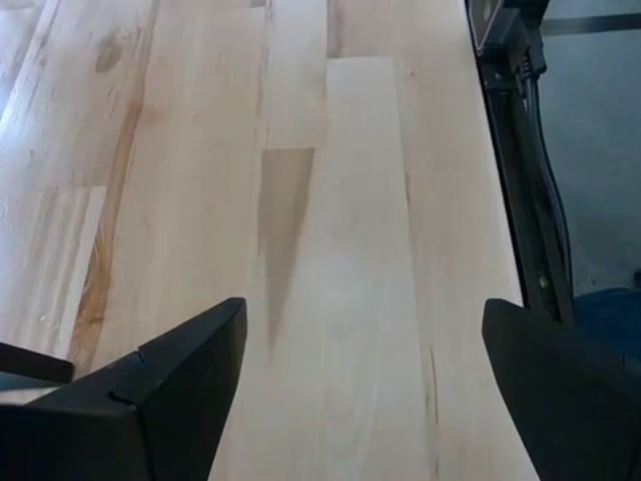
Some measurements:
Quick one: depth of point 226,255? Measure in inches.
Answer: 9.2 inches.
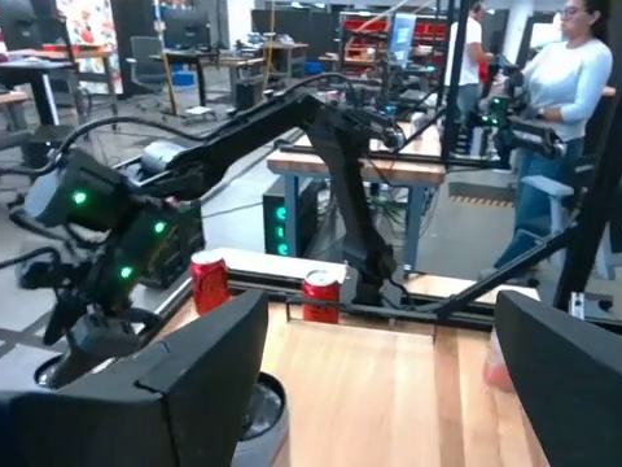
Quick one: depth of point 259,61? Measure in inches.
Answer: 220.3 inches.
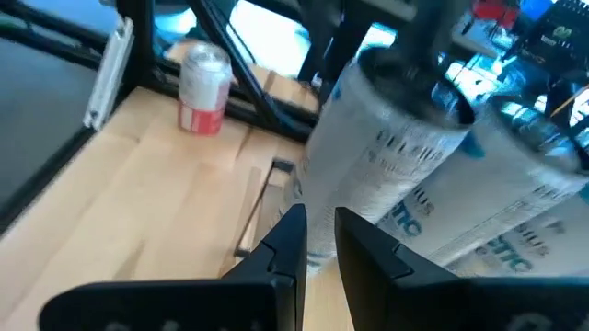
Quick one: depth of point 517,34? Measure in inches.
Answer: 70.3 inches.
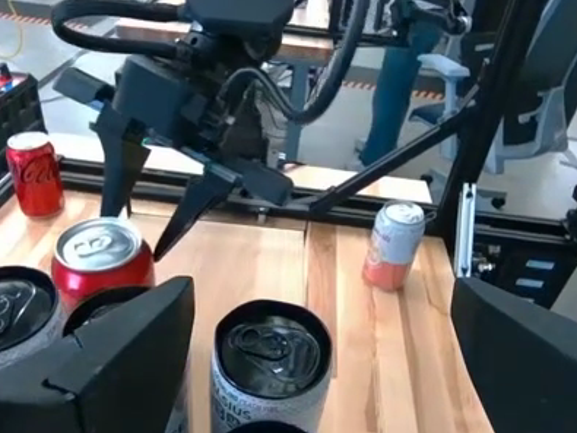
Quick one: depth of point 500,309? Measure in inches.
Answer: 3.4 inches.
